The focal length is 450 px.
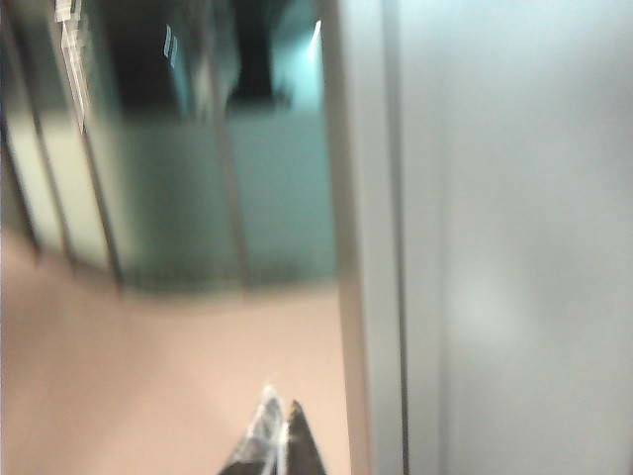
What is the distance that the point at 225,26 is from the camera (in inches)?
91.54

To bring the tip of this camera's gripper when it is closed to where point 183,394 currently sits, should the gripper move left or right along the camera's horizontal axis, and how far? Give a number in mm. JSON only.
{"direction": "left", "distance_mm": 563}

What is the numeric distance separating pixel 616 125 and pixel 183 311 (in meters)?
2.484

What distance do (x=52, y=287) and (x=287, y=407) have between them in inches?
79.40

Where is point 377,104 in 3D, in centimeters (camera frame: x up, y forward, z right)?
(7.5, 25.1, 2.9)

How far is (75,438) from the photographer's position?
1617 mm

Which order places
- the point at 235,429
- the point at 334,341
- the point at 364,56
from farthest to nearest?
1. the point at 334,341
2. the point at 235,429
3. the point at 364,56

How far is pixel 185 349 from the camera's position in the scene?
84.52 inches

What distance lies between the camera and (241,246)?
2.642 meters

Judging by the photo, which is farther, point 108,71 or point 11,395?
point 108,71

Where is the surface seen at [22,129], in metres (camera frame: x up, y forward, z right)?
(0.706, 2.902, -1.950)

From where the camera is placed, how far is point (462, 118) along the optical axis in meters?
0.265

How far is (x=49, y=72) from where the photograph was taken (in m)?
2.611

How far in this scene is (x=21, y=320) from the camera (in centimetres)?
250.4

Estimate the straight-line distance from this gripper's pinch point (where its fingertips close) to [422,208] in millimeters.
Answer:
201

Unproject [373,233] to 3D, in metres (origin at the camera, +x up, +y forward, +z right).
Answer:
(0.003, 0.275, 0.030)

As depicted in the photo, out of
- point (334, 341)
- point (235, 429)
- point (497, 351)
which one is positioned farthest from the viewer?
point (334, 341)

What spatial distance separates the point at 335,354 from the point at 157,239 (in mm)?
1293

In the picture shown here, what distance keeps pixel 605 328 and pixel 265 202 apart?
2304mm

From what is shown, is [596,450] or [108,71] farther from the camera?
[108,71]

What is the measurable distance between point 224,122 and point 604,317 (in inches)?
92.21

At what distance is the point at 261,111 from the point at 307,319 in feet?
3.795

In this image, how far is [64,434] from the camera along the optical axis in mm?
1637

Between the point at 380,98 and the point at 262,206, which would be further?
the point at 262,206

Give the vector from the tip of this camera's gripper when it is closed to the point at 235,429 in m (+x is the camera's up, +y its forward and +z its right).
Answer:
(-0.653, 1.534, -0.312)

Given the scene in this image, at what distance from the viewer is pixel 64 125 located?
268.3 cm

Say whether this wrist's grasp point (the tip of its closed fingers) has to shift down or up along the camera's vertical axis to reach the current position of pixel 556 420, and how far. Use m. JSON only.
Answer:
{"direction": "down", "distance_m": 0.109}
